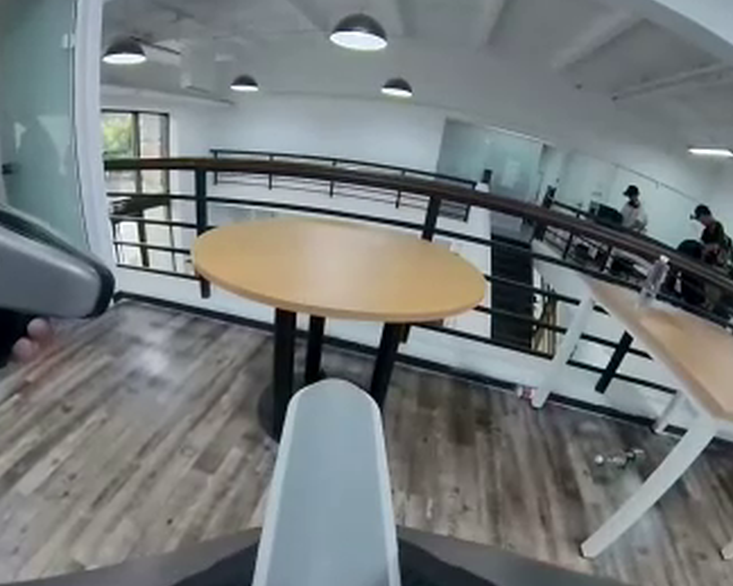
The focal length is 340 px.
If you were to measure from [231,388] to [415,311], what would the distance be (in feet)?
3.678

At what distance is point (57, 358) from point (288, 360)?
4.900ft

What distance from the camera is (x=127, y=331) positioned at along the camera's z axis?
1806 millimetres

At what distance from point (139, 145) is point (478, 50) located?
689.5 cm

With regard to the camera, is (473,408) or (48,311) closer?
(48,311)

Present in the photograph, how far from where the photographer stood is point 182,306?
2110mm

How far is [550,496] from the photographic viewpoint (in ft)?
3.906

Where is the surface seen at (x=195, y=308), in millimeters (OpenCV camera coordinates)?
(-1123, 78, 2098)

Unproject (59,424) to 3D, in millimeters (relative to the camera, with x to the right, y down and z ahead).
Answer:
(-1331, 518, 1072)

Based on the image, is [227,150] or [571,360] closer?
[571,360]

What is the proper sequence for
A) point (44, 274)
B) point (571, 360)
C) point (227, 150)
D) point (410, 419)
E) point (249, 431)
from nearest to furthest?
point (44, 274) < point (249, 431) < point (410, 419) < point (571, 360) < point (227, 150)

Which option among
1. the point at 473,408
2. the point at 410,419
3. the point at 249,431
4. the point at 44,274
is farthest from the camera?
the point at 473,408

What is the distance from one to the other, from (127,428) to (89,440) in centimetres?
17.0

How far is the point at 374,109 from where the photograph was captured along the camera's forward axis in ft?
21.775

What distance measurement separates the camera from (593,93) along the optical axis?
5489mm

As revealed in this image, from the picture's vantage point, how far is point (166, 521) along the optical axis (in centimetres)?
83.2

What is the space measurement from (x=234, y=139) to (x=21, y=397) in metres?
7.342

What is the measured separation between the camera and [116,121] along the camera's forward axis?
5.788 metres

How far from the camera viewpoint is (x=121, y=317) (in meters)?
1.944

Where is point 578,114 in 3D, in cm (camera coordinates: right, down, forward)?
(400.3, -350.3, 587.1)

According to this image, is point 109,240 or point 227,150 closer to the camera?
point 109,240

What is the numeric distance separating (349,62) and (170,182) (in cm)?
446.5

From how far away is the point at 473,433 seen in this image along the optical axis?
4.897ft
